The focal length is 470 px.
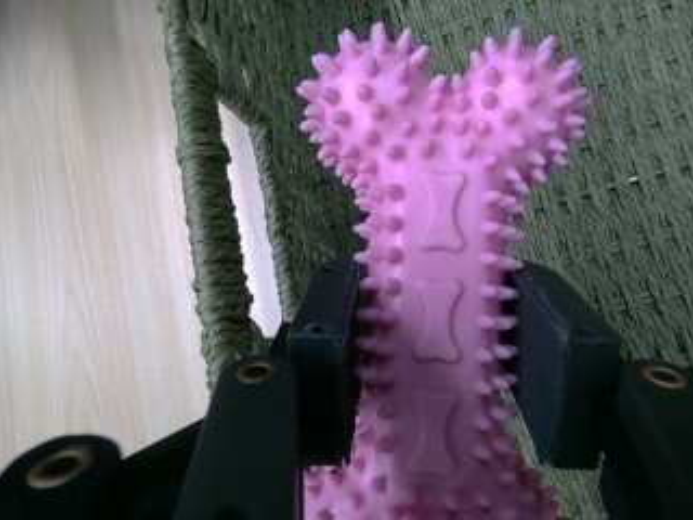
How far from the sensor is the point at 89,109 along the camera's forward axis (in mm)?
311

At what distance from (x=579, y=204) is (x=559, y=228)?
0.01 m

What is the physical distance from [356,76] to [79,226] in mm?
274

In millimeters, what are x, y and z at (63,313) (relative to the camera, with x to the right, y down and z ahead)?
(-165, 31, 289)

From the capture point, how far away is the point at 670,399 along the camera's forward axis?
55 millimetres

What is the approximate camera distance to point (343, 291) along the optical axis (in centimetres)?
8.2

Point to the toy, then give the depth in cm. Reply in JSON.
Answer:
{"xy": [436, 269], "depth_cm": 7.2}

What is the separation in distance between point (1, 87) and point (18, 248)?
0.392 feet

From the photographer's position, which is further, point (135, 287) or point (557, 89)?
point (135, 287)

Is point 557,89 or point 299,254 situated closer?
point 557,89

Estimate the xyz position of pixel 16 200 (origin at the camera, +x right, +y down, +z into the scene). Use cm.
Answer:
(-21.0, -3.8, 31.8)

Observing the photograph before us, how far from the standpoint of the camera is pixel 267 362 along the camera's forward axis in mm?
69

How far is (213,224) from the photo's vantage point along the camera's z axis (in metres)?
0.12

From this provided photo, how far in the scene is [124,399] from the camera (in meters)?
0.27

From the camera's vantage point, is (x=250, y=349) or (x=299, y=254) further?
(x=299, y=254)

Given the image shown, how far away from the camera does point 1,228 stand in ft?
1.04

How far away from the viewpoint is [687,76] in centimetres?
19.2

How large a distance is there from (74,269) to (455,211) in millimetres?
284
